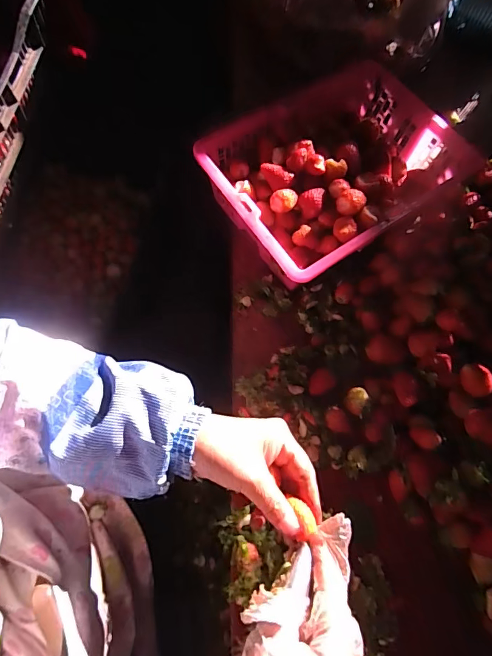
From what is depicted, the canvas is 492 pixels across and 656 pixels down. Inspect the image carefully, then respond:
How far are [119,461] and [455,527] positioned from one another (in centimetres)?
31.5

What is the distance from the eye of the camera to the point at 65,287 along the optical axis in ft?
2.486

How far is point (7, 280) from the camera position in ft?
2.378

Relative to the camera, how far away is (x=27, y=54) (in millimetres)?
587

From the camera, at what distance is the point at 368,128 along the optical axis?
51.7 cm

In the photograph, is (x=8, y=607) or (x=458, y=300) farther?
(x=458, y=300)

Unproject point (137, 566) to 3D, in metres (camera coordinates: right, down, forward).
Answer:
(-0.129, 0.280, 0.510)

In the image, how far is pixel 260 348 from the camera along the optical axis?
0.461 m

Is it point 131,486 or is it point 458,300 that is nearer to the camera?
point 131,486

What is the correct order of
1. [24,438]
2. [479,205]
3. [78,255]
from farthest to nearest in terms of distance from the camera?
[78,255], [479,205], [24,438]

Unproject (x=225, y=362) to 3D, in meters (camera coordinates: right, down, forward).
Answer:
(-0.039, 0.062, 0.782)

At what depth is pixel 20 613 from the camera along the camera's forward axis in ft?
1.048

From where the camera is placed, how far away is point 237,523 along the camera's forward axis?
1.276 ft

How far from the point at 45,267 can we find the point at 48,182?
18.1 cm

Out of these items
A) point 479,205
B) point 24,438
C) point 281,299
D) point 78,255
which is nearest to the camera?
point 24,438

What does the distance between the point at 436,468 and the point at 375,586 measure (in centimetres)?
11.8

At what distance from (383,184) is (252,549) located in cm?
40.0

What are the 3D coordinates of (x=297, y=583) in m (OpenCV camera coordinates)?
(0.035, 0.169, 0.290)

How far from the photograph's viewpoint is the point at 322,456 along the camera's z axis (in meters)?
0.419

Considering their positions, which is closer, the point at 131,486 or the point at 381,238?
the point at 131,486

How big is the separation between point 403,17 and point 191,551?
816mm

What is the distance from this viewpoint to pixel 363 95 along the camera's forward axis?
530 mm

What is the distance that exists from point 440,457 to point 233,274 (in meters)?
0.287
